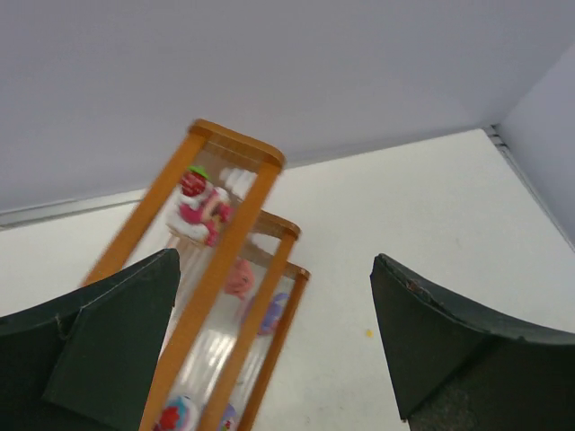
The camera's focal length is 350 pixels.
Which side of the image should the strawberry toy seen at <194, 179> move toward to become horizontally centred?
right
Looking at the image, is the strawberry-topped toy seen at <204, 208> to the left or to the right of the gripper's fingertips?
left
